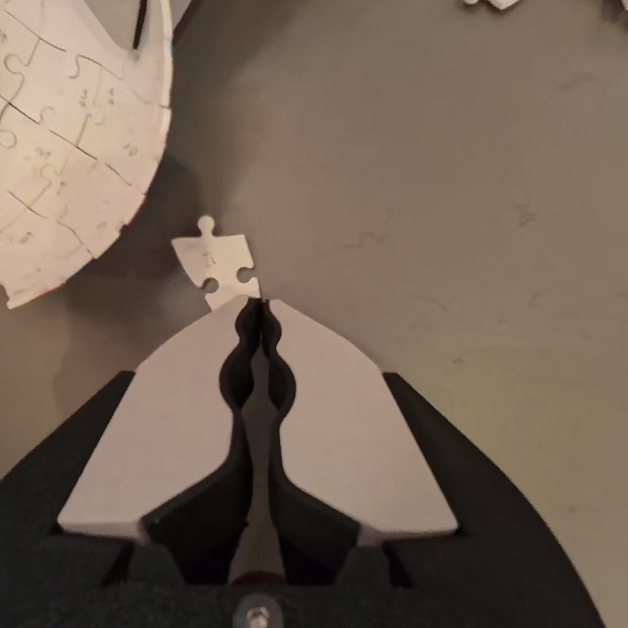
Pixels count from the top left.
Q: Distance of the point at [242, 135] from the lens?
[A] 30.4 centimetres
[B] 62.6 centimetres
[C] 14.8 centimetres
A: C
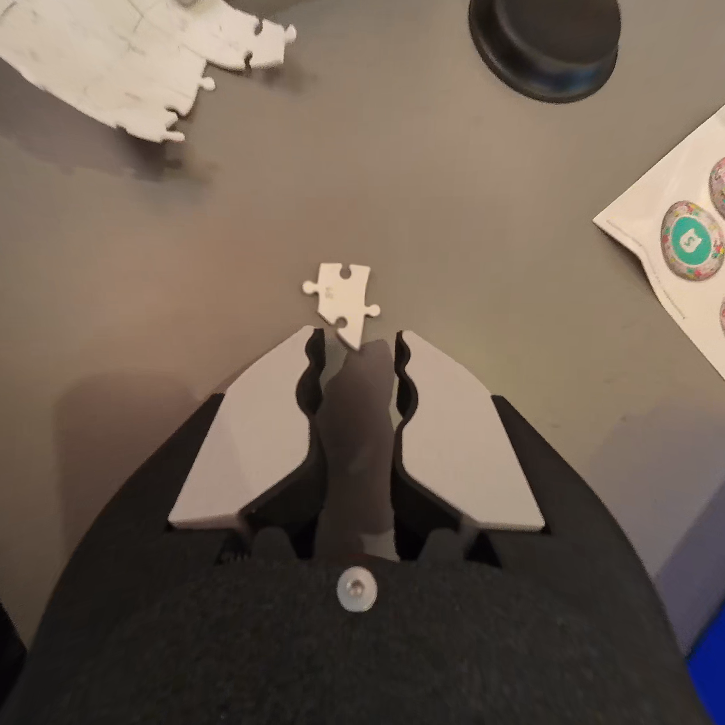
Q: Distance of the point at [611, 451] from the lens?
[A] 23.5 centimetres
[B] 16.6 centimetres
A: B
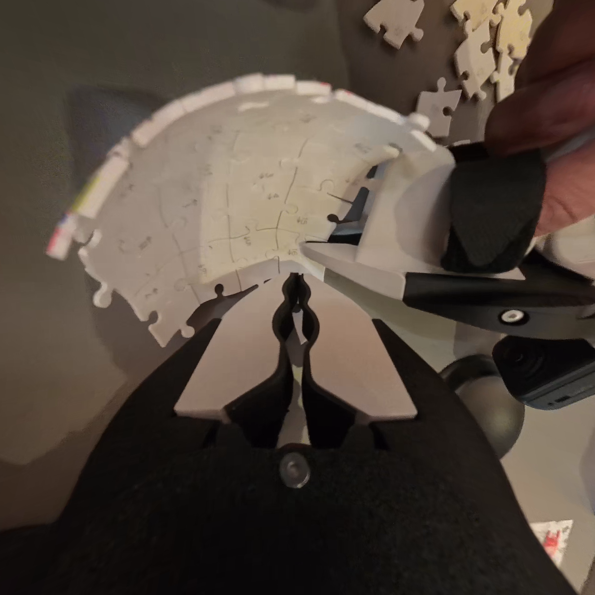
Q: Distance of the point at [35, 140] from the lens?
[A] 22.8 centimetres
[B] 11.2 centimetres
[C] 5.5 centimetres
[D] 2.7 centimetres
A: B
